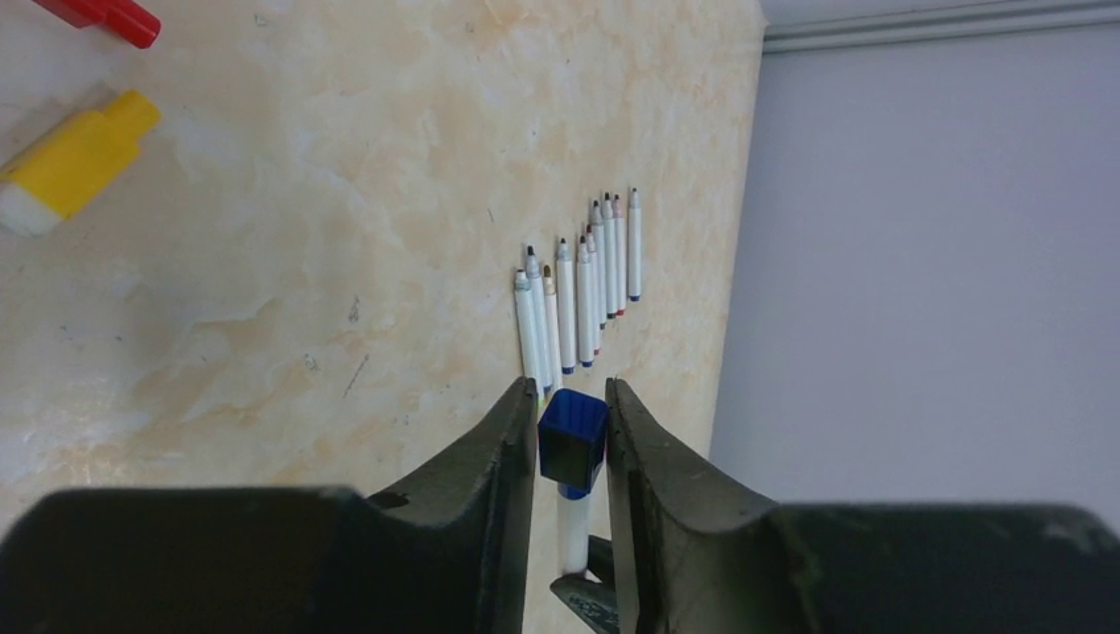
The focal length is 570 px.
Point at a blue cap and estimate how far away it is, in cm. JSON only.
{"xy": [573, 422], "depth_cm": 13.2}
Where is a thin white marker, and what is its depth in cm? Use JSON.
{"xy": [550, 287], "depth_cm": 32.7}
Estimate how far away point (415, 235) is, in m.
0.237
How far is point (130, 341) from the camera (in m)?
0.150
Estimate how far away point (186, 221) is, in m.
0.159
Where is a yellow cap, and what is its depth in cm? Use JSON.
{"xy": [75, 159], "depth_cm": 12.6}
